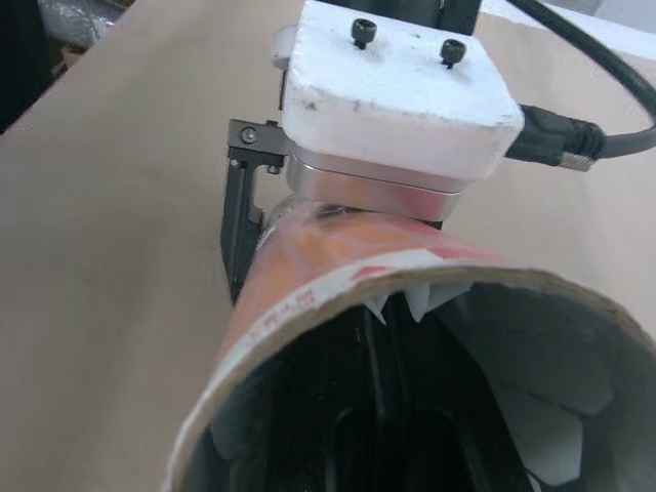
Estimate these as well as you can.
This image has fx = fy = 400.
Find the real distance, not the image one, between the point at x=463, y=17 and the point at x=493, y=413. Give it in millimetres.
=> around 108 mm
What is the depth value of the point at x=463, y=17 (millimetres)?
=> around 116 mm
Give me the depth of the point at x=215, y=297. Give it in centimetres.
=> around 19.1 cm
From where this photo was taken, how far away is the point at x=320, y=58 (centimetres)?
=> around 7.2 cm
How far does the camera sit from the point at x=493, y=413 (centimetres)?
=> around 5.9 cm
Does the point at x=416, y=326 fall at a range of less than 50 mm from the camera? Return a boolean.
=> false
